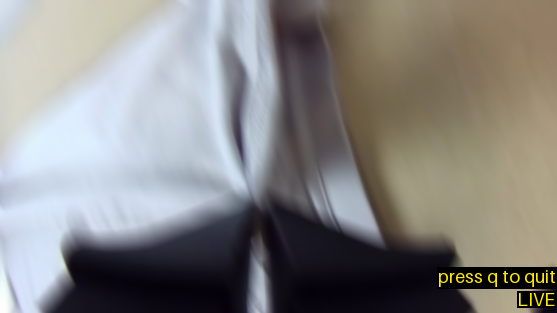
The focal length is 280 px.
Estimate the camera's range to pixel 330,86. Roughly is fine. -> around 127 mm
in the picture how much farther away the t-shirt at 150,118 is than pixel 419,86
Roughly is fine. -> around 26 mm
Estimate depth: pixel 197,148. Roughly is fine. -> around 138 mm
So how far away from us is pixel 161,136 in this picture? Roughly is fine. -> around 144 mm
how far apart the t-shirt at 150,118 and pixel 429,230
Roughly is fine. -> around 162 mm
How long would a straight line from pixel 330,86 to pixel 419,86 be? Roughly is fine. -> around 46 mm
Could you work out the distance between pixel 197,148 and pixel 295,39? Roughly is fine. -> around 74 mm
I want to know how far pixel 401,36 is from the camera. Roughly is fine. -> around 121 mm
